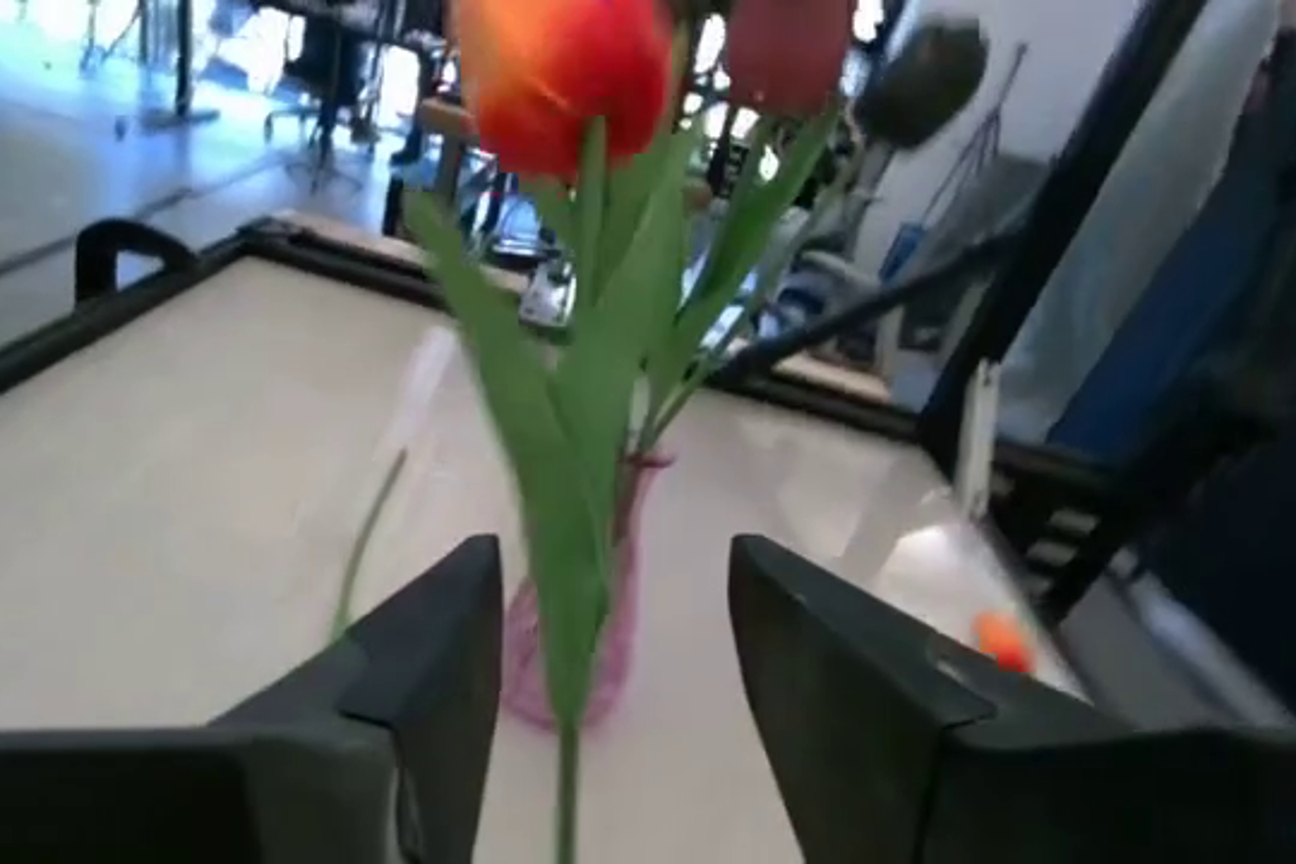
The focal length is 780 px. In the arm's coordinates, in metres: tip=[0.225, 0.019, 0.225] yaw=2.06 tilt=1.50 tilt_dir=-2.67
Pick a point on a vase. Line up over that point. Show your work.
Vase: pixel (524, 675)
Where the gripper would land: below the image
Gap right in the image ≈ 0.031 m
Gap up in the image ≈ 0.215 m
Image right, in the arm's axes = (cos(yaw), sin(yaw)) = (cos(2.06), sin(2.06)) = (-0.470, 0.883)
Image up, in the arm's axes = (-sin(yaw), cos(yaw)) = (-0.883, -0.470)
Move = gap right × image right + gap up × image up = 0.031 × (-0.470, 0.883) + 0.215 × (-0.883, -0.470) = (-0.204, -0.074) m
New position = tip + move = (0.225, 0.019) + (-0.204, -0.074) = (0.021, -0.055) m
Length of the move = √((-0.204)² + (-0.074)²) = 0.217 m
Lined up already (within 0.02 m)? 0.217 ≥ 0.02, so no
